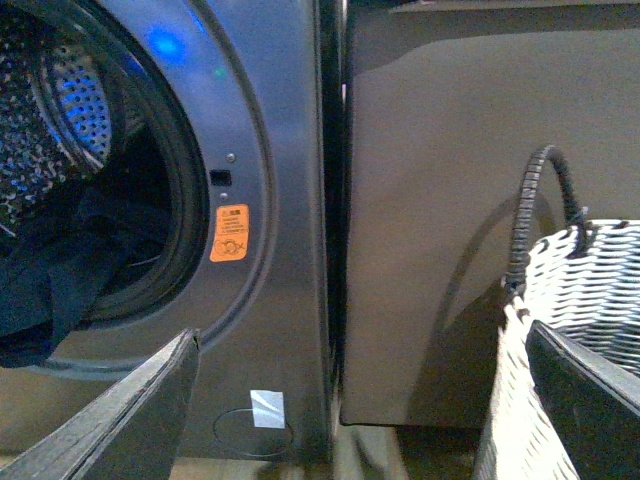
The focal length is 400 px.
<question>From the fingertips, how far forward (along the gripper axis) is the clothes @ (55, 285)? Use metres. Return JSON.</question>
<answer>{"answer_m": 0.247}</answer>
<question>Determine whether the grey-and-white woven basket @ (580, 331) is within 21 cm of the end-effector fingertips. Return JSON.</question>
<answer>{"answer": false}</answer>
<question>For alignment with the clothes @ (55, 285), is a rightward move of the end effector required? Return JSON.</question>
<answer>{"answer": false}</answer>
